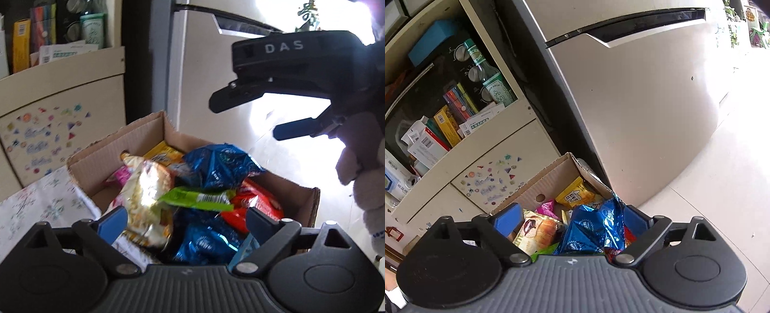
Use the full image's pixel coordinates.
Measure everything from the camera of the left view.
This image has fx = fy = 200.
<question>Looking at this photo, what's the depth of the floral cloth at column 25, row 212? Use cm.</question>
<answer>Its depth is about 24.6 cm.</answer>
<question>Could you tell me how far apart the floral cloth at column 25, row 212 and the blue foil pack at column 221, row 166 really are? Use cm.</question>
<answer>Looks like 32.2 cm.</answer>
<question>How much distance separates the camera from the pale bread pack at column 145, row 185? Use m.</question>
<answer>Approximately 0.202 m.</answer>
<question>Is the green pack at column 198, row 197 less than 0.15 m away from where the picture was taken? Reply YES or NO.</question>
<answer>NO</answer>
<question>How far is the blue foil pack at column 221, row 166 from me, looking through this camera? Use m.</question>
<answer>Roughly 0.231 m.</answer>
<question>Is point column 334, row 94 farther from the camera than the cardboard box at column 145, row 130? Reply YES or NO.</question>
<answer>NO</answer>
